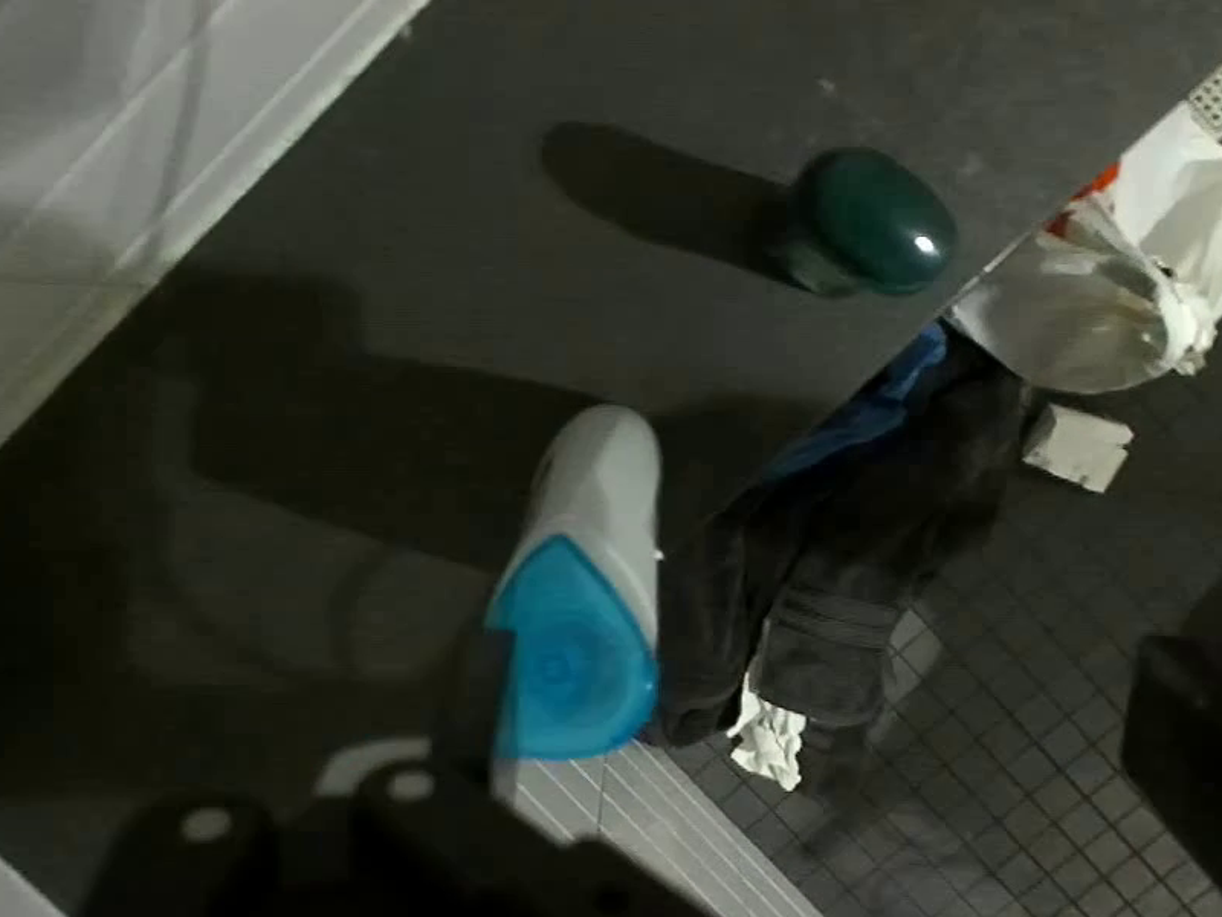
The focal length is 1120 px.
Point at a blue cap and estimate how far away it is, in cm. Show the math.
Location: (585, 659)
Opposite edges: (561, 535), (582, 755)
Apparent size = √((582 - 561)² + (755 - 535)²) = 221 px
True size ≈ 4.7 cm
Depth = focal length · true size / apparent size = 1120 · 4.7 / 221 = 23.8 cm
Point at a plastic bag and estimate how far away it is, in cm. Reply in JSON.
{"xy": [1100, 303], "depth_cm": 107.8}
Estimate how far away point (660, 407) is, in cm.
42.9
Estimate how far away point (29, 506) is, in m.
0.442
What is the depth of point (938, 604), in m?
1.469
